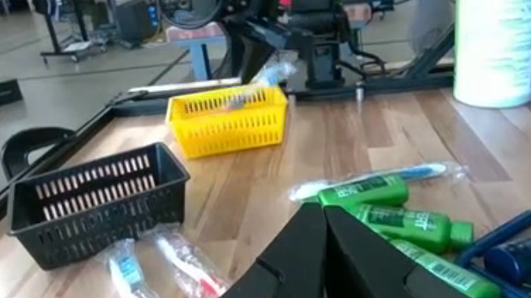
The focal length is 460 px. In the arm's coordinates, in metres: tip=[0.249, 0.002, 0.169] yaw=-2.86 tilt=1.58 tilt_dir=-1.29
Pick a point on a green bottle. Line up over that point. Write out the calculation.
Green bottle: pixel (379, 189)
Going straight down, the gripper lands: below the picture
Error right in the picture: about 0.066 m
Error up in the picture: about 0.284 m
Picture right, in the arm's axes = (cos(yaw), sin(yaw)) = (cos(-2.86), sin(-2.86)) = (-0.961, -0.278)
Picture up, in the arm's axes = (-sin(yaw), cos(yaw)) = (0.278, -0.961)
Move = error right * picture right + error up * picture up = 0.066 * (-0.961, -0.278) + 0.284 * (0.278, -0.961) = (0.016, -0.291) m
Goal = tip + move = (0.249, 0.002) + (0.016, -0.291) = (0.265, -0.289) m
Length of the move = sqrt(0.016^2 + (-0.291)^2) = 0.291 m
Already lined up (within 0.02 m)? 0.291 >= 0.02, so no
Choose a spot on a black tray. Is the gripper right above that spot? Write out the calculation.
Black tray: pixel (137, 201)
Going straight down, the gripper lands: below the picture
Error right in the picture: about -0.151 m
Error up in the picture: about 0.275 m
Picture right, in the arm's axes = (cos(yaw), sin(yaw)) = (cos(-2.86), sin(-2.86)) = (-0.961, -0.278)
Picture up, in the arm's axes = (-sin(yaw), cos(yaw)) = (0.278, -0.961)
Move = error right * picture right + error up * picture up = -0.151 * (-0.961, -0.278) + 0.275 * (0.278, -0.961) = (0.222, -0.222) m
Goal = tip + move = (0.249, 0.002) + (0.222, -0.222) = (0.471, -0.220) m
Length of the move = sqrt(0.222^2 + (-0.222)^2) = 0.314 m
Lined up (within 0.02 m)? 0.314 >= 0.02, so no
